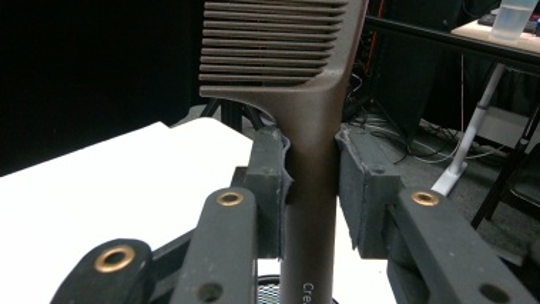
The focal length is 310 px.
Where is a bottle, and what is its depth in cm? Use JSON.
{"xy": [517, 7], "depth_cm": 85.2}
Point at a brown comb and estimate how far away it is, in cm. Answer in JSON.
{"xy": [289, 32], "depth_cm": 8.2}
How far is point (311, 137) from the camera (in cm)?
8.5
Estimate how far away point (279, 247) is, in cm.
7.3
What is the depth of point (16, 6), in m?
0.458
